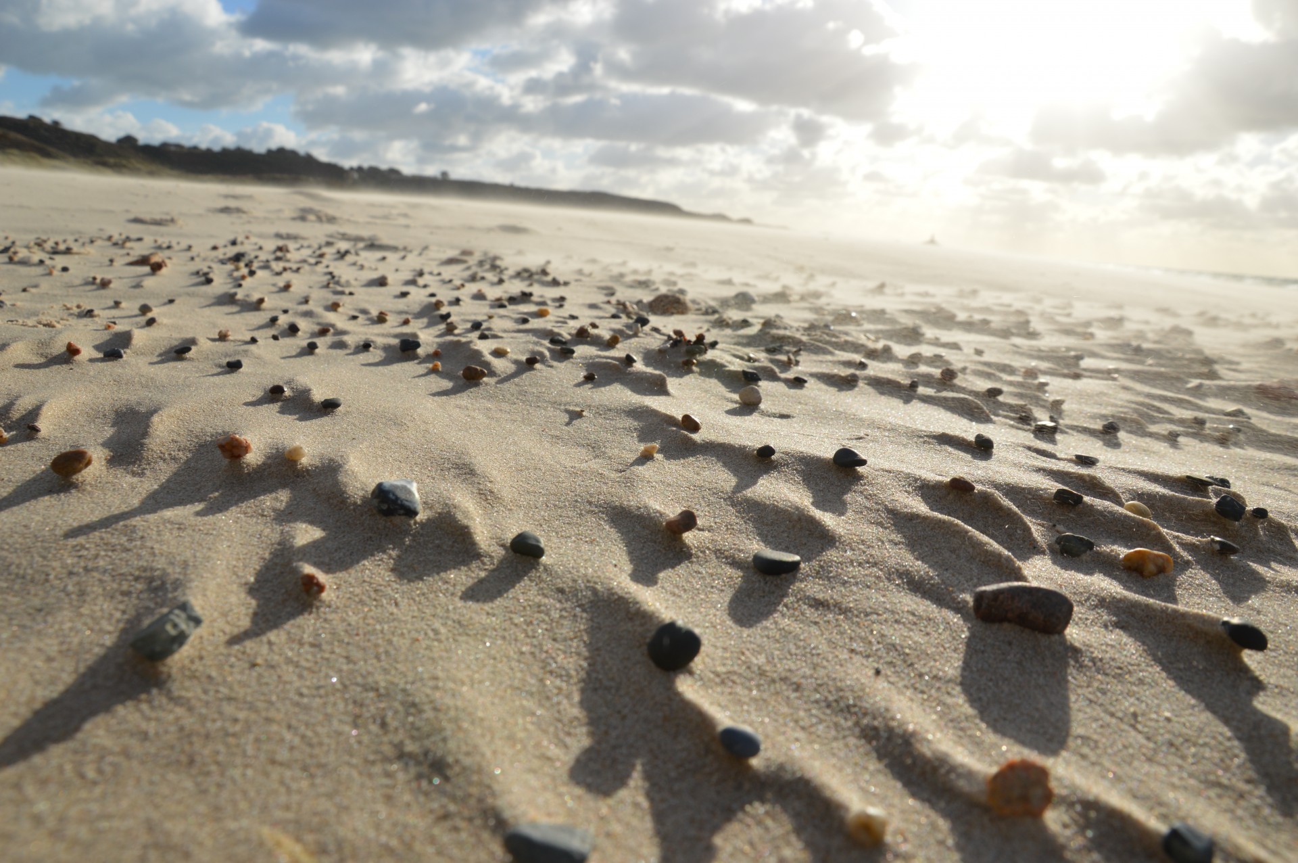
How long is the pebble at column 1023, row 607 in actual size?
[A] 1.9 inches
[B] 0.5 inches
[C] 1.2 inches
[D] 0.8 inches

C

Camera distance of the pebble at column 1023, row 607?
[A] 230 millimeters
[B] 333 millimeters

A

